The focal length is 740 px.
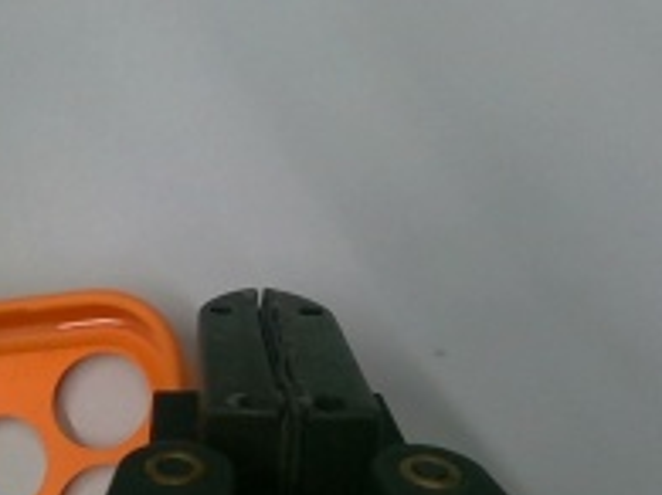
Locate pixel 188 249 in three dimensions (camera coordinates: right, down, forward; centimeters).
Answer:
(-2.7, 0.0, 13.6)

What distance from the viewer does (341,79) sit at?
153 millimetres

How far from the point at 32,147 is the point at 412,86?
7.7 cm

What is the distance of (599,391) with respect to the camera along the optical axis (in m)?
0.130

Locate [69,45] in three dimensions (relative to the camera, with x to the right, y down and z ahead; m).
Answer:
(-0.056, -0.044, 0.155)

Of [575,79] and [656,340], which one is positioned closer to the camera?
[656,340]

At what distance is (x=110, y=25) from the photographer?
0.516ft

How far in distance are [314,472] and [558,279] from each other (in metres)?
0.077

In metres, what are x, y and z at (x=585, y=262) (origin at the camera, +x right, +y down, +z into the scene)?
(0.043, 0.003, 0.139)

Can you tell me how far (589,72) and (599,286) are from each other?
0.044 metres

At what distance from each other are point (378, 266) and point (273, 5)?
0.063 m

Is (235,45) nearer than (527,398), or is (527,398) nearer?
(527,398)

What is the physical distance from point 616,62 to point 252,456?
0.118 metres

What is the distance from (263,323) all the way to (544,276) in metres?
0.062

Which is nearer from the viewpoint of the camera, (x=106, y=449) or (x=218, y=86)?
(x=106, y=449)

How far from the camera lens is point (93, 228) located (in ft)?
0.450

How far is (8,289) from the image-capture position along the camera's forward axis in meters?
0.131

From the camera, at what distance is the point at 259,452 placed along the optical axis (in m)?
0.074

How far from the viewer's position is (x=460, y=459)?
73mm

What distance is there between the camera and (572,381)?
130 mm

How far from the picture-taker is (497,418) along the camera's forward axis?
127 millimetres
